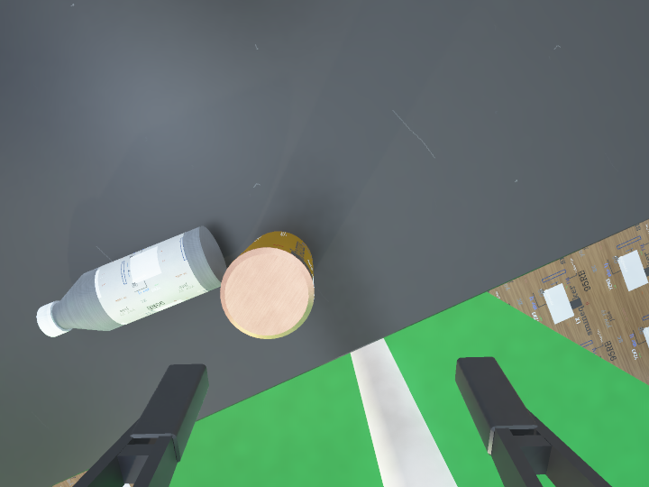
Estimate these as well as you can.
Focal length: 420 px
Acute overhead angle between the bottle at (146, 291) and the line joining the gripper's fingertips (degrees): 20
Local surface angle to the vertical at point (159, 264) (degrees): 66
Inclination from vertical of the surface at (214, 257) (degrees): 0
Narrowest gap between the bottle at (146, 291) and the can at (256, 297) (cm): 1.5
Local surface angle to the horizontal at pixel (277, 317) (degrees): 0
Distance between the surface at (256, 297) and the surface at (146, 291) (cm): 12.1
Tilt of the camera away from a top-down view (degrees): 8
